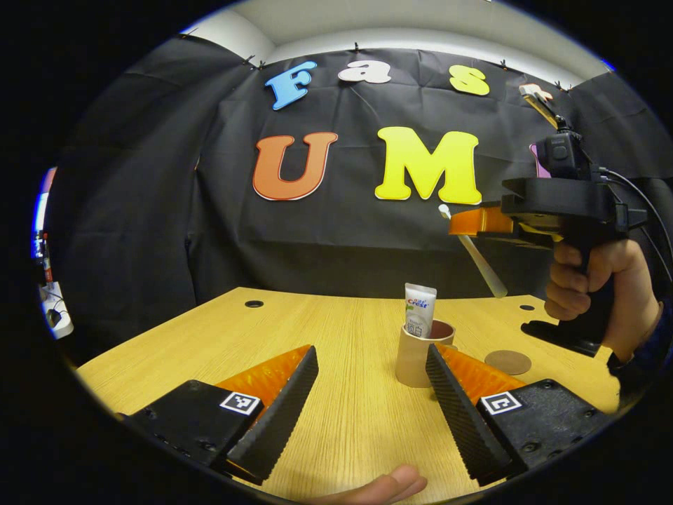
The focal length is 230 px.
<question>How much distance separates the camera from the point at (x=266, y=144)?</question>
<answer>Approximately 68.4 cm.</answer>
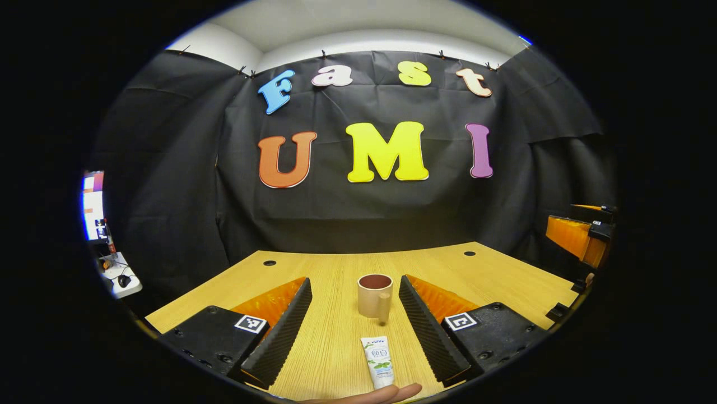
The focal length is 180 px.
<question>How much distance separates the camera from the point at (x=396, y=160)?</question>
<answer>Approximately 68.9 cm.</answer>
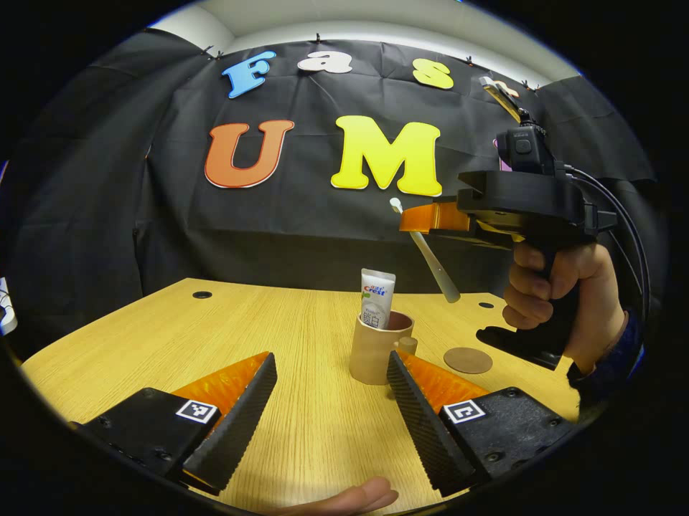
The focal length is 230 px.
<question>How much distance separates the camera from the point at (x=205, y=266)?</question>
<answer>Approximately 61.8 cm.</answer>
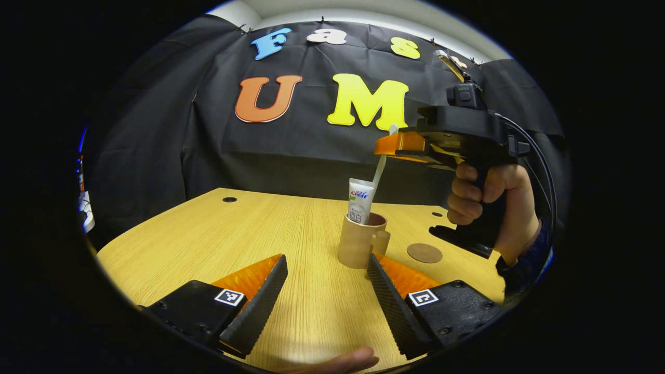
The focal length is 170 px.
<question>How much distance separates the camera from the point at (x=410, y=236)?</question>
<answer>Approximately 39.3 cm.</answer>
